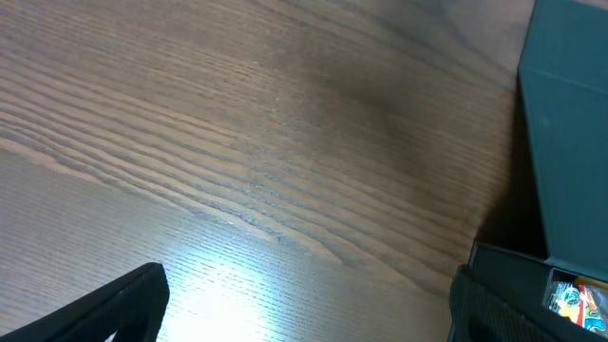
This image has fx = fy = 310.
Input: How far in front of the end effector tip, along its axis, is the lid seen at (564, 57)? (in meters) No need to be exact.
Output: approximately 0.23 m
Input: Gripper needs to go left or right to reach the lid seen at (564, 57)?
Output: right
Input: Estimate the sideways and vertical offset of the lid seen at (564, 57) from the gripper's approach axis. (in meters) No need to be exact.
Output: 0.24 m to the right, 0.04 m up
